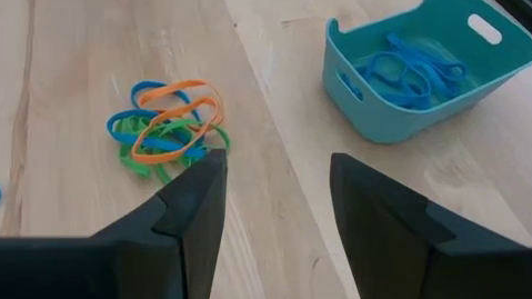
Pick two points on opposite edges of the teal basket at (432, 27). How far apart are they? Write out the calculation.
True span ≈ 15.9 cm
Edge pixels: (331, 98), (498, 12)
Span in pixels = sqrt((498 - 331)^2 + (98 - 12)^2) = 188 px
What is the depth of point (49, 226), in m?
0.233
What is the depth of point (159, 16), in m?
0.360
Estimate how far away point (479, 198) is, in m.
0.261
